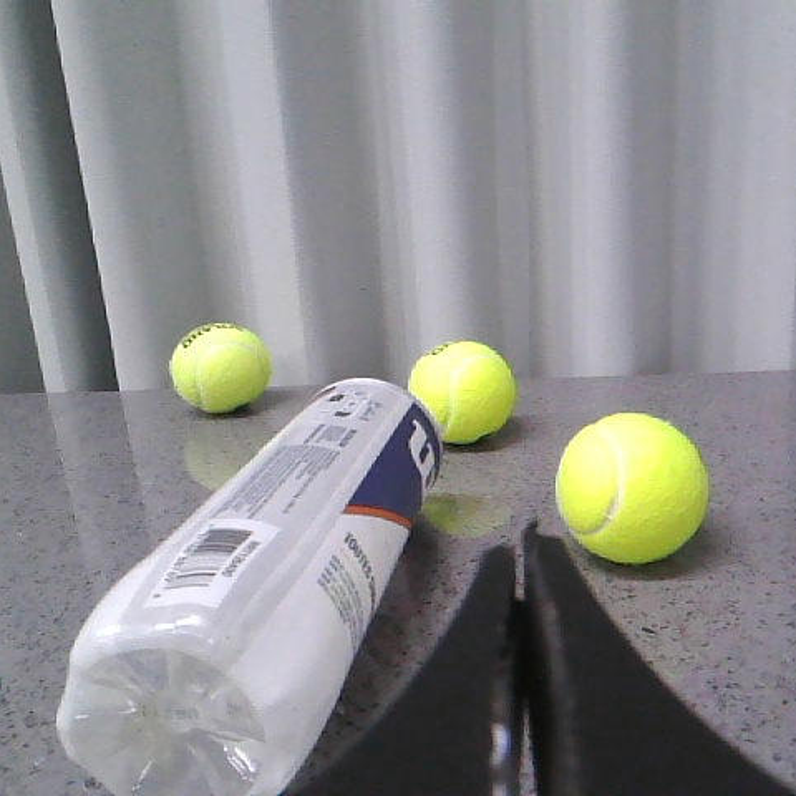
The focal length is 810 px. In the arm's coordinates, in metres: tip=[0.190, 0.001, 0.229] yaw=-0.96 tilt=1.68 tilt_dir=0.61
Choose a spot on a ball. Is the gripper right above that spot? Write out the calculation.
Ball: at (632, 490)
Going straight down, the gripper lands: below the picture
Gap right in the picture ≈ 0.043 m
Gap up in the picture ≈ 0.208 m
Picture right, in the arm's axes = (cos(yaw), sin(yaw)) = (cos(-0.96), sin(-0.96)) = (0.574, -0.819)
Picture up, in the arm's axes = (-sin(yaw), cos(yaw)) = (0.819, 0.574)
Move = gap right × picture right + gap up × picture up = 0.043 × (0.574, -0.819) + 0.208 × (0.819, 0.574) = (0.195, 0.084) m
Goal = tip + move = (0.190, 0.001) + (0.195, 0.084) = (0.385, 0.085) m
Length of the move = √(0.195² + 0.084²) = 0.212 m
Lined up (within 0.02 m)? 0.212 ≥ 0.02, so no
